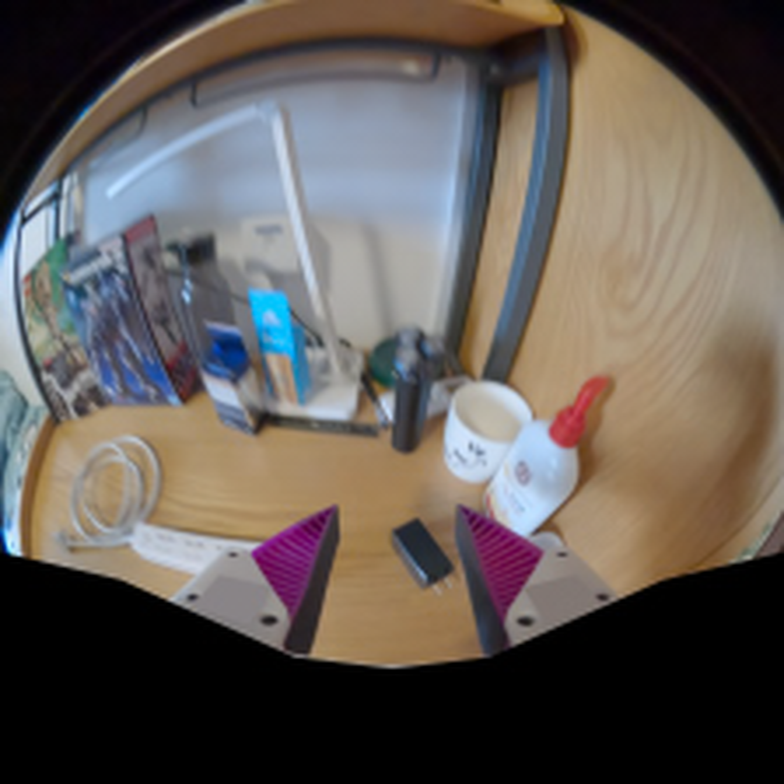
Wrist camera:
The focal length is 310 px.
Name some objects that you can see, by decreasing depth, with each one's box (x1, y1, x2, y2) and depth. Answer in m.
white desk lamp: [105, 102, 364, 420], 0.436 m
book: [122, 217, 200, 402], 0.349 m
blue box: [248, 290, 312, 406], 0.339 m
white cup: [444, 382, 532, 483], 0.329 m
black bottle: [392, 346, 424, 452], 0.290 m
black power adapter: [392, 518, 455, 588], 0.260 m
white power strip: [130, 522, 259, 574], 0.226 m
white bottle with red pump: [483, 378, 609, 536], 0.226 m

